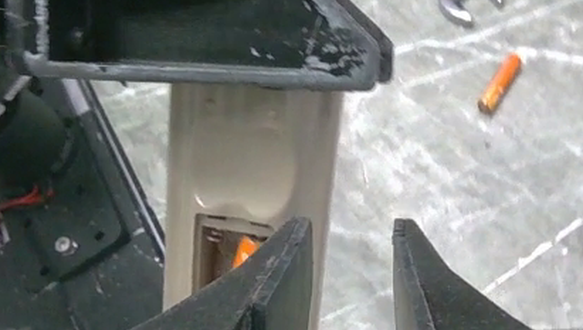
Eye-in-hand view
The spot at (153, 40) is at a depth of 16.0 cm.
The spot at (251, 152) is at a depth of 17.4 cm.
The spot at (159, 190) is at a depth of 43.0 cm.
